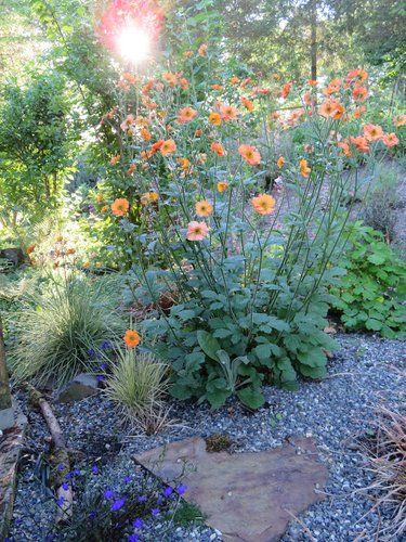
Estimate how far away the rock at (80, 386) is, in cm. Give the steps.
Opposite edges: (58, 397), (97, 380)
Real span ≈ 24.0 cm
Apparent span = √((97 - 58)² + (397 - 380)²) = 43 px
Focal length ≈ 490 px
Depth = focal length × real span / apparent span = 490 × 24.0 / 43 = 273.5 cm
